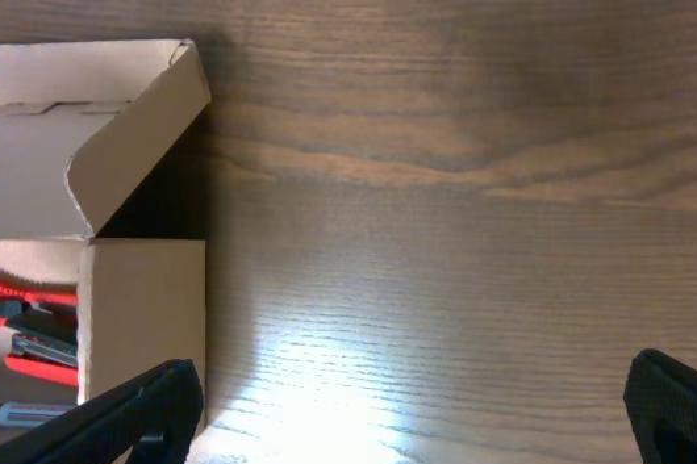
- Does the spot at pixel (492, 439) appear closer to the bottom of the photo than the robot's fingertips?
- Yes.
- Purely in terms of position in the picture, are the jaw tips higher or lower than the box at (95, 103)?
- The jaw tips are lower in the picture.
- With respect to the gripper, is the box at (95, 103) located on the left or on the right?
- I'd say left.
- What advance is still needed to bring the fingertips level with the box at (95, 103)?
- Approximately 239 mm.
